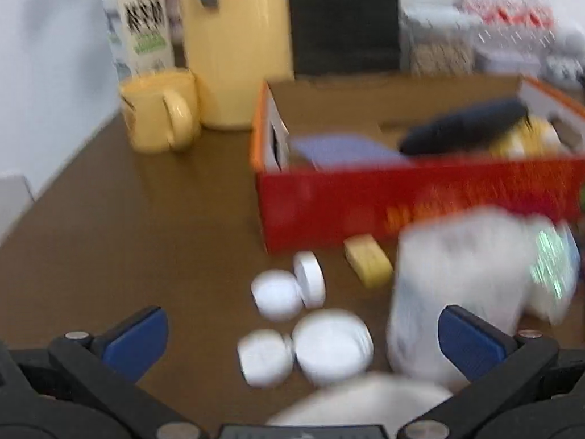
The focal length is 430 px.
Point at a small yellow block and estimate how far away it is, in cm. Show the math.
Pixel: (369, 260)
Edge pixels: (353, 270), (383, 250)
Size in the image = √((383 - 353)² + (270 - 250)²) = 36 px
Physical size ≈ 2.5 cm
Depth = focal length × physical size / size in the image = 430 × 2.5 / 36 = 29.9 cm
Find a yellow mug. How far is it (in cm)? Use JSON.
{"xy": [160, 118], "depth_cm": 46.7}
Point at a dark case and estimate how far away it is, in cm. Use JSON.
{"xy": [469, 124], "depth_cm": 33.0}
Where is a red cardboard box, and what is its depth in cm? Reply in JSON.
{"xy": [421, 201], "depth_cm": 28.8}
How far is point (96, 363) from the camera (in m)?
0.078
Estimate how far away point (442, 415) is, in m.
0.064
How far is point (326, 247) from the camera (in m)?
0.307
